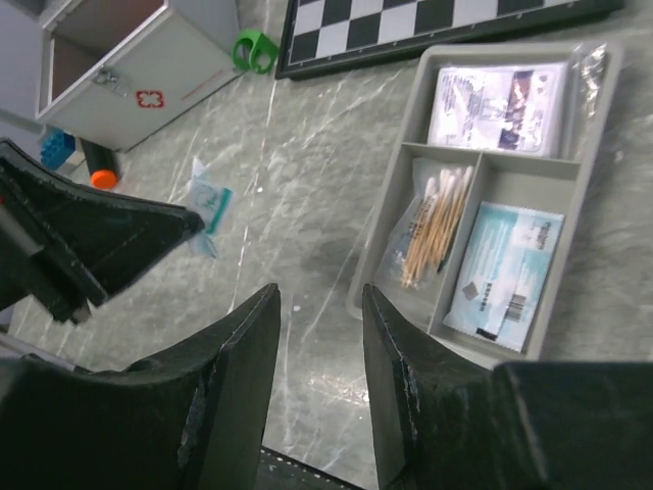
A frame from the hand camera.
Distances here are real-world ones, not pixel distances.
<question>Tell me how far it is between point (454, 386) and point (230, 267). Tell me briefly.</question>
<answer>The distance is about 16.8 in.</answer>
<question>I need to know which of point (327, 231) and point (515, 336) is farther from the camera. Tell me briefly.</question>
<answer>Probably point (327, 231).</answer>
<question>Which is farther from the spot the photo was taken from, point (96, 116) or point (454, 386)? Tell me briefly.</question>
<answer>Point (96, 116), by depth.</answer>
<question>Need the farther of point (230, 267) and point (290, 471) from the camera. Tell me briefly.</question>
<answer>Point (230, 267) is further away.</answer>
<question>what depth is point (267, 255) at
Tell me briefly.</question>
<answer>Approximately 16.7 in.</answer>
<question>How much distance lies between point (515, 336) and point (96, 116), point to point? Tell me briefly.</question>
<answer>Roughly 21.7 in in a straight line.</answer>
